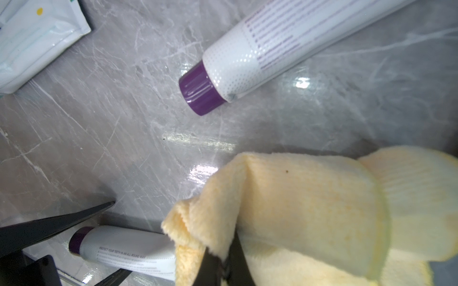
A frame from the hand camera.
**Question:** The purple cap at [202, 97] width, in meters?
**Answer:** 0.018 m.

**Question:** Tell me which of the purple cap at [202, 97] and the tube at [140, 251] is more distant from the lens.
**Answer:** The tube.

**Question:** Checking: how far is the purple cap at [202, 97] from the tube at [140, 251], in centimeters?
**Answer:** 15.0 cm.

